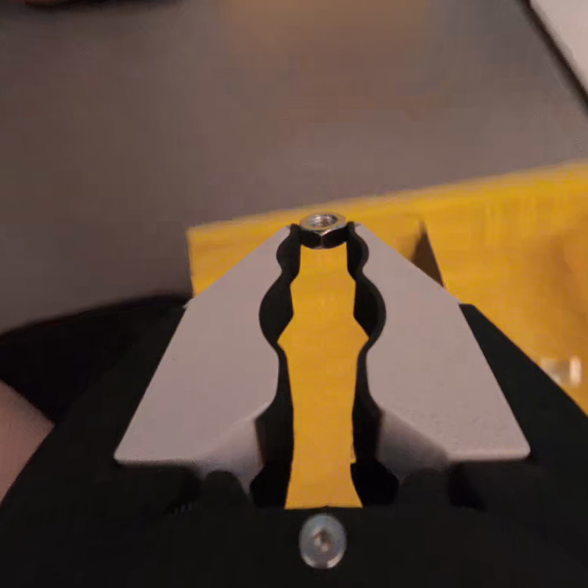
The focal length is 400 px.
How far away from the viewer does the spot at 409,302 sit (meters)? Leave out the unit. 0.09
checking depth order, the spot at 24,150 or the spot at 553,290 nearer the camera? spot at 553,290
which is deeper the spot at 267,158 or the spot at 232,269 spot at 267,158
From the camera, how far is the spot at 188,78 (meters)? Leave out the unit. 0.39
